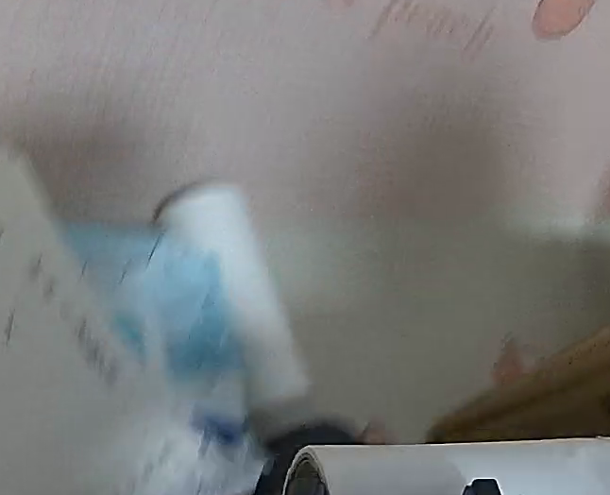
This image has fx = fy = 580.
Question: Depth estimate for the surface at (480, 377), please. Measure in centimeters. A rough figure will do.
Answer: 40

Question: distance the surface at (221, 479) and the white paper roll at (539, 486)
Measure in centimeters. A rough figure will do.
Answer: 11

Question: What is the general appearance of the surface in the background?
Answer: A pale, pinkish-grey surface

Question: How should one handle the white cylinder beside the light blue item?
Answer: It should be grasped gently around its sides, so that it is neither crushed nor allowed to roll away.

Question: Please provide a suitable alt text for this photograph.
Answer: A blurred close view shows white cylindrical objects and a light blue item against a pale surface.

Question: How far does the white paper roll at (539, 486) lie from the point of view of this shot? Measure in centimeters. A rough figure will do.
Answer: 13

